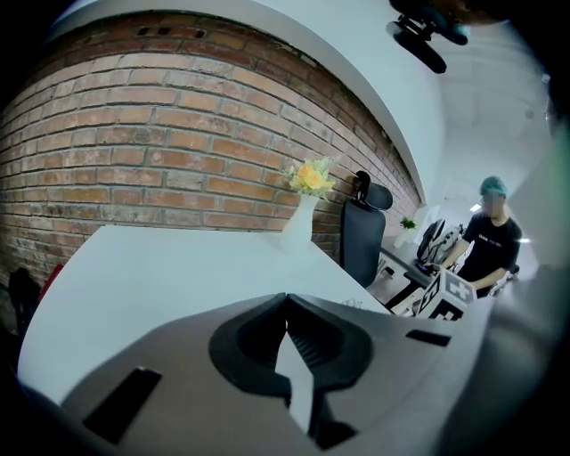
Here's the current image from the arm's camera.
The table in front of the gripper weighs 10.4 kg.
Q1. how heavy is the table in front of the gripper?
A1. 10.4 kg

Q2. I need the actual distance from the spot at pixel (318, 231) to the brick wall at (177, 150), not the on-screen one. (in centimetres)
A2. About 67.7 centimetres

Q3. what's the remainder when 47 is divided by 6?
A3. 5

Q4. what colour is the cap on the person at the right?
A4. The cap is green, leaning towards teal.

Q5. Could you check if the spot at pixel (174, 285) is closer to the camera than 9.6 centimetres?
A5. No

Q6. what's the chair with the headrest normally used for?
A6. It's for sitting on, usually while working at a desk.

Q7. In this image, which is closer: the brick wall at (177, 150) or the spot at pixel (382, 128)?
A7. The brick wall at (177, 150)

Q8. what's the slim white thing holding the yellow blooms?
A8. a flower vase

